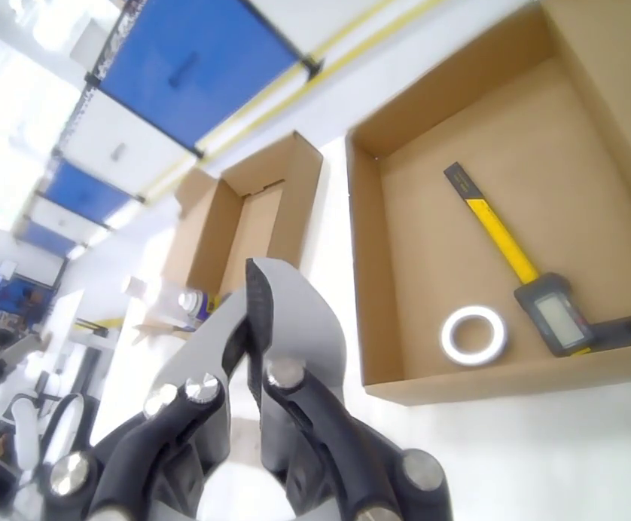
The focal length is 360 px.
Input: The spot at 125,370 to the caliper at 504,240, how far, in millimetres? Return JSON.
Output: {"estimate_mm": 849}
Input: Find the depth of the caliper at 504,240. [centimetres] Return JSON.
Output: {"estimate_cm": 34.5}
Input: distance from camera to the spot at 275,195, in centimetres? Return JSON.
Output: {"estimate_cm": 65.2}
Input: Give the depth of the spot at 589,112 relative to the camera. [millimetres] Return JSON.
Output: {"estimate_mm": 350}
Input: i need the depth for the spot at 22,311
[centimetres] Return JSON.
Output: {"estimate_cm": 421.8}
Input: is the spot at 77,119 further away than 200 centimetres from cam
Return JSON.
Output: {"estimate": true}
